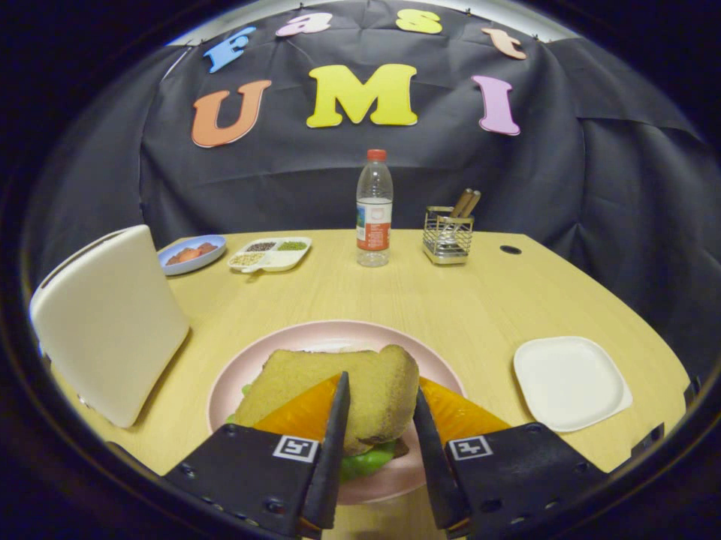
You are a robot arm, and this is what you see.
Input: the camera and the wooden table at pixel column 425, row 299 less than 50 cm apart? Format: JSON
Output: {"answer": true}
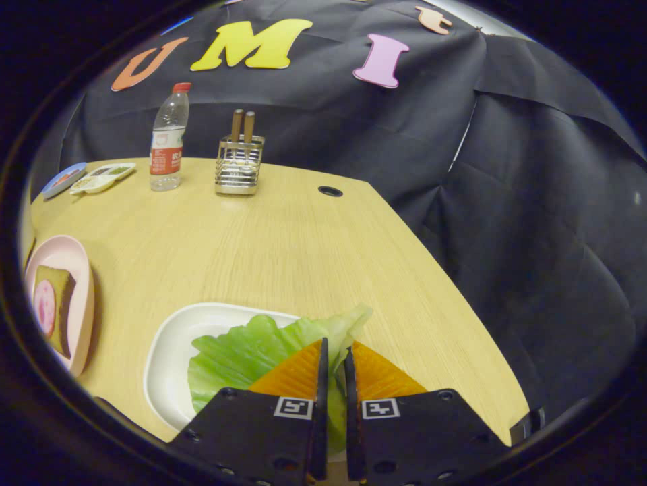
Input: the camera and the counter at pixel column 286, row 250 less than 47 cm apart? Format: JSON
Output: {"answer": true}
